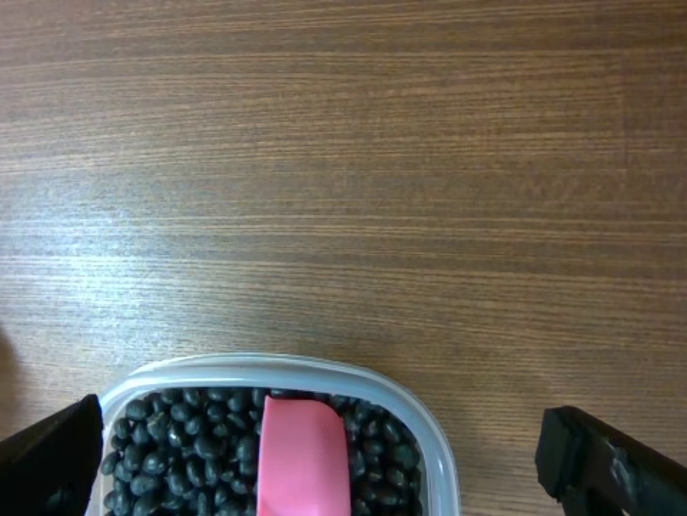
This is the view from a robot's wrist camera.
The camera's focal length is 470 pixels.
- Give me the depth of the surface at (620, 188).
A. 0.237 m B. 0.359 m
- A.
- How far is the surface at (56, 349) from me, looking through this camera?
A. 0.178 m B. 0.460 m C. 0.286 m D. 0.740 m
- C.
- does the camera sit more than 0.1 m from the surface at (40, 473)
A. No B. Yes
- A.
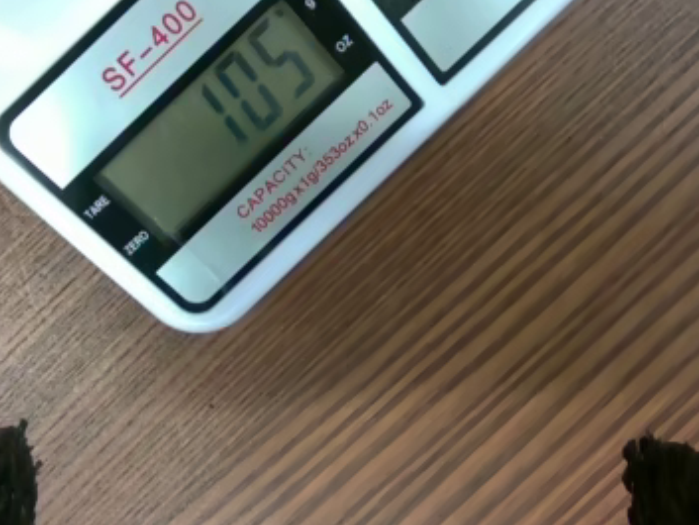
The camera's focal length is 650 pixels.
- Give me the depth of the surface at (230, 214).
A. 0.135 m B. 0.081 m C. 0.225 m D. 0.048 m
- A.
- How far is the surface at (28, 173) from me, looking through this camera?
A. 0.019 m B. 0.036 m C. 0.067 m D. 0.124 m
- D.
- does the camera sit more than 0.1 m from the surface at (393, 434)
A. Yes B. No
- A.
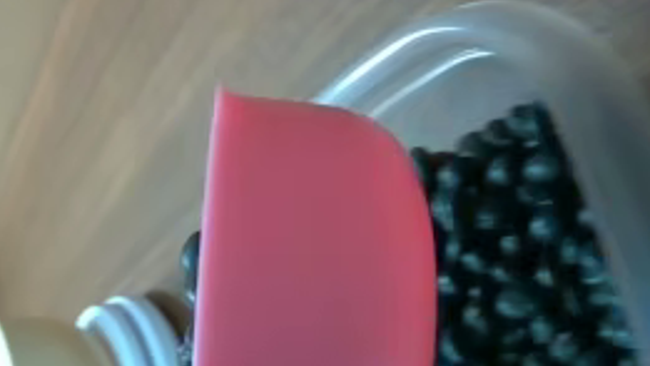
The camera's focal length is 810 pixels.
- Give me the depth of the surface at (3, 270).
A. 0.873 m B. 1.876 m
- A.
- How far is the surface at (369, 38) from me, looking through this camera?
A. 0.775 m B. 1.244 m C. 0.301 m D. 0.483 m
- C.
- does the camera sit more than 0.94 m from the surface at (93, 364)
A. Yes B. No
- B.
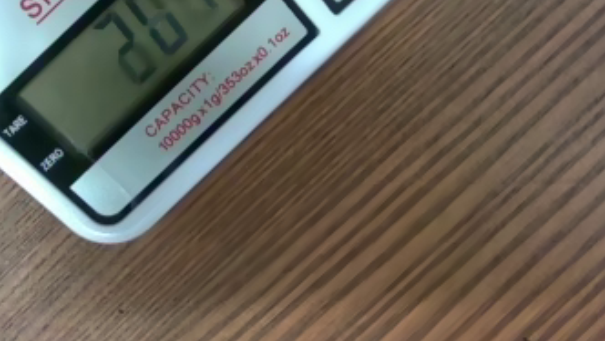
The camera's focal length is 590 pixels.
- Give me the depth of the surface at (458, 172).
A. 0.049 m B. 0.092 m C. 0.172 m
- C.
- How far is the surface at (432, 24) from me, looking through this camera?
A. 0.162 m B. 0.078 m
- A.
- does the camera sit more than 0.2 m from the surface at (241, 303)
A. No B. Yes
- A.
